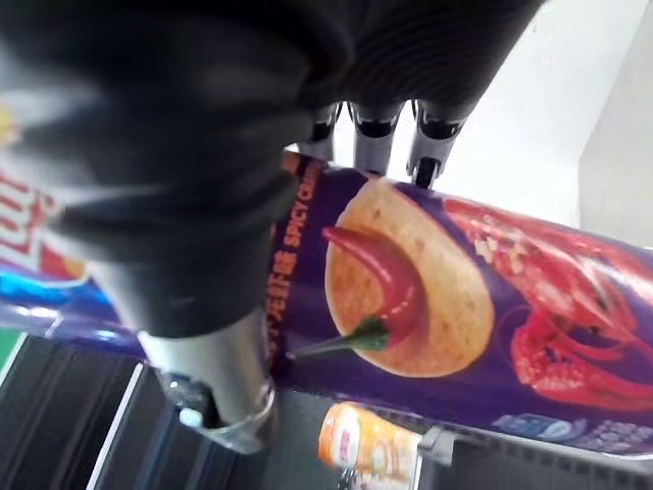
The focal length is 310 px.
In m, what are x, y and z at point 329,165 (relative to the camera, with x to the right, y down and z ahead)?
(0.004, -0.029, 0.101)

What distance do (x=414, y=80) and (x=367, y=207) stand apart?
0.115 feet

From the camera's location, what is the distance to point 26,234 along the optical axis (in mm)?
79

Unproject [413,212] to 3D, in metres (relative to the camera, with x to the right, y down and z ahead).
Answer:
(0.030, -0.014, 0.096)

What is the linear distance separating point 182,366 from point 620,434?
0.446 feet

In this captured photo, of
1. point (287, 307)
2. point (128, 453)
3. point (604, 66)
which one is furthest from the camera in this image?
point (604, 66)

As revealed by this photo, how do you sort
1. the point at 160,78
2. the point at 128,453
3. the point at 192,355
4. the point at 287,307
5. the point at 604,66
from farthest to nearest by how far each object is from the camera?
the point at 604,66 > the point at 128,453 > the point at 287,307 > the point at 192,355 > the point at 160,78

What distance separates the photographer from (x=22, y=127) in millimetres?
43

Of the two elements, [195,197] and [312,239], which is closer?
[195,197]

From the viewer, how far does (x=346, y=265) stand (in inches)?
3.50

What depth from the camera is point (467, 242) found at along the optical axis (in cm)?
9.5

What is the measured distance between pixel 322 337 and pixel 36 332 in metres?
0.081

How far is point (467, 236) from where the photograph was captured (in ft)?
0.313

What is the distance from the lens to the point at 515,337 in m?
0.090

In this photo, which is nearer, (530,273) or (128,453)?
(530,273)

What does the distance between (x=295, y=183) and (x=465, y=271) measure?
0.195ft

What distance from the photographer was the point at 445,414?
9.8cm

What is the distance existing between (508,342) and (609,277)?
1.60 inches

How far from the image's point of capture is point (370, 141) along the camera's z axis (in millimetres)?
121

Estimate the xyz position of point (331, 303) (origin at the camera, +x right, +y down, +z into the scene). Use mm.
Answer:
(4, 13, 88)

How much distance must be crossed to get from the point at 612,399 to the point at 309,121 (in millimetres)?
120

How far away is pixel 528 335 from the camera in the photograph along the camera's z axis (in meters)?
0.091

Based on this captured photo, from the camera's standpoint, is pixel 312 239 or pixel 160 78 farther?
pixel 312 239
